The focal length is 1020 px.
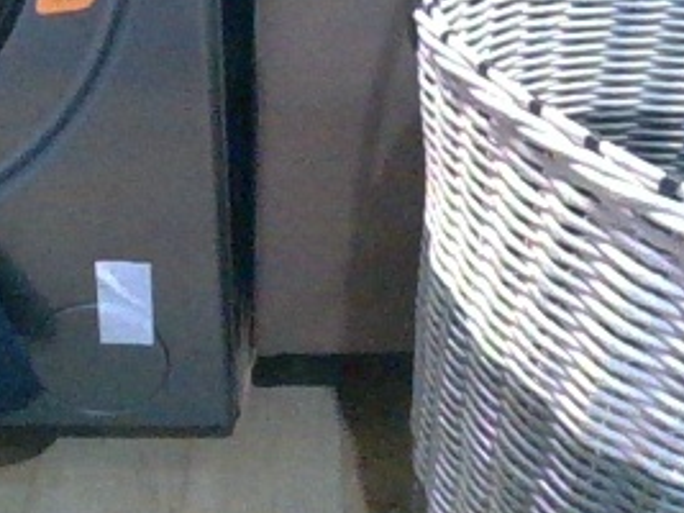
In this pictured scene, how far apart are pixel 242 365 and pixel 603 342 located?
41.5 cm

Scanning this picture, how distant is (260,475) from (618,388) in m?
0.49

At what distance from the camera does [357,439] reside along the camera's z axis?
2.843 ft

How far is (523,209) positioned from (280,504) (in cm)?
48.8

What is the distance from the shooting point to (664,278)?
0.36m

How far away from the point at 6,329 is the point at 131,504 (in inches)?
7.86

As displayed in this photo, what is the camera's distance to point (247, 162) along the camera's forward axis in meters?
0.73

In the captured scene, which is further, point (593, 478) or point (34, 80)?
point (34, 80)

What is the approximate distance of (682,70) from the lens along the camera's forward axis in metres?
0.65

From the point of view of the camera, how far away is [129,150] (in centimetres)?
66.3

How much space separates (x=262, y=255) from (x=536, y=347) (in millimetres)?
328

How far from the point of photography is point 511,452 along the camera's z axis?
472mm

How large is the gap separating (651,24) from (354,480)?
16.83 inches

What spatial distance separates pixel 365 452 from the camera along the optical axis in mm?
869

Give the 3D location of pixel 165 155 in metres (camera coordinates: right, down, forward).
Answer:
(-0.118, -0.067, 0.668)

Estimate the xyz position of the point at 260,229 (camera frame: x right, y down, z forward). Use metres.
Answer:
(-0.059, -0.019, 0.722)

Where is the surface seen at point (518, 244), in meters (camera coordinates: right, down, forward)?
(0.069, -0.005, 0.412)

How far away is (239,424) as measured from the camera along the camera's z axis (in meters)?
0.86

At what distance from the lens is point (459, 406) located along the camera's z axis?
0.50 m
